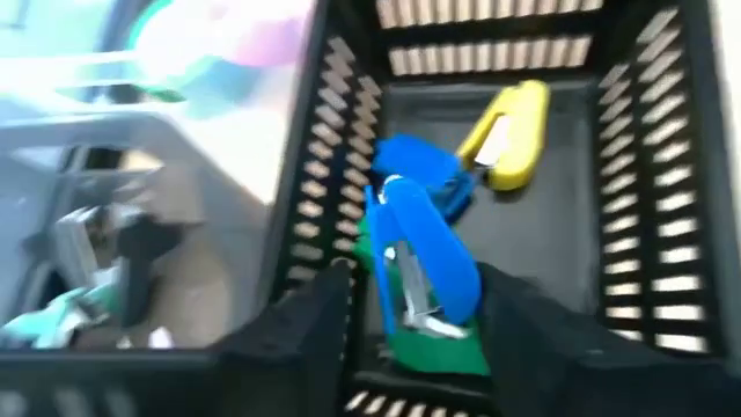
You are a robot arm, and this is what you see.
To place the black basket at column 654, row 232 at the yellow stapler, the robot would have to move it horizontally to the left in the image.
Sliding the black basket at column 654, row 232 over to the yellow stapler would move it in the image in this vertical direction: up.
